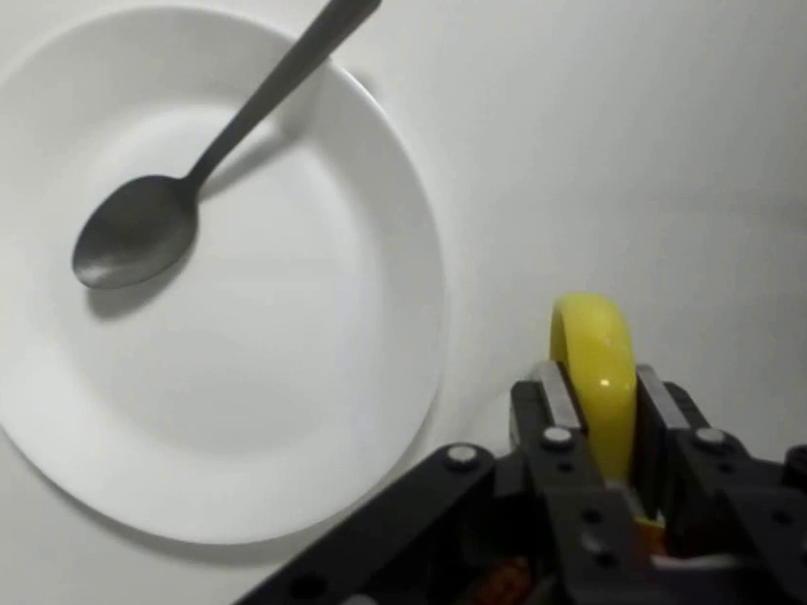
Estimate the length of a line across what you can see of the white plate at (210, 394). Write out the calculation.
Real size ≈ 18.7 cm
Edges: (91, 19), (295, 529)
Size in the image = √((295 - 91)² + (529 - 19)²) = 549 px
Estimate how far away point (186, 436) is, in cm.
25.6
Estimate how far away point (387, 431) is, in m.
0.234
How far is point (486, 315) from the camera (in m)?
0.236
